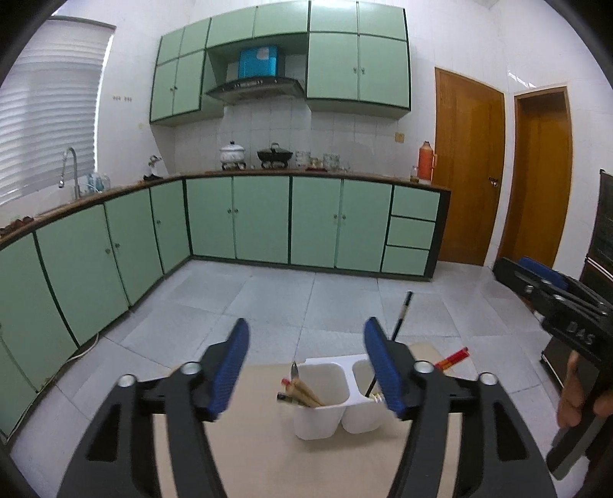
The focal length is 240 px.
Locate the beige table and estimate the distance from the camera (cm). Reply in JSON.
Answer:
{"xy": [260, 452], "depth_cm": 25.6}

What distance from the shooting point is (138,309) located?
4.149 feet

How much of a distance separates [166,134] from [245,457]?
8.968 ft

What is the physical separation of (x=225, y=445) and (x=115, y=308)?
52.47 inches

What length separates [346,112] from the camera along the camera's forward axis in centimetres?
177.1

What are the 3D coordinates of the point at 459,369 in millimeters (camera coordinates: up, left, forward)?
(-573, -800, 943)

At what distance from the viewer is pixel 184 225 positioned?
184.5cm

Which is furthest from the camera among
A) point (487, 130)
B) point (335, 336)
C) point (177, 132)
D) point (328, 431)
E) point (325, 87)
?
point (177, 132)

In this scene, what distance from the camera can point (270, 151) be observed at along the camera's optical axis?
1.71 m

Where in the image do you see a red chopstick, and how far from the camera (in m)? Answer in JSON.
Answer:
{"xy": [453, 356], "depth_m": 0.203}

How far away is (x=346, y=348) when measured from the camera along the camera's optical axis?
1140mm

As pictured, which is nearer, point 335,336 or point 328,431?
point 328,431

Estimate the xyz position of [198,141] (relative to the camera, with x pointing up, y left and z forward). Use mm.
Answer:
(1261, 1143, 2072)

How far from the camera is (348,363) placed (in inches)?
11.53

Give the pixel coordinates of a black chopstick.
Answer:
[401, 316]

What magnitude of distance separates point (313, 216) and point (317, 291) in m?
0.55

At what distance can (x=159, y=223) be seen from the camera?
59.09 inches

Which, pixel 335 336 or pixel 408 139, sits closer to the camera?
pixel 335 336

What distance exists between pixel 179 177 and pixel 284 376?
6.069ft

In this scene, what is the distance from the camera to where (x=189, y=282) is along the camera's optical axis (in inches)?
64.53

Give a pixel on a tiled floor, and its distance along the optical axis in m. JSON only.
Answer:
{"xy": [306, 299], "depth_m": 1.540}

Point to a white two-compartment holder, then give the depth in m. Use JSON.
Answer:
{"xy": [325, 414], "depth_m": 0.239}
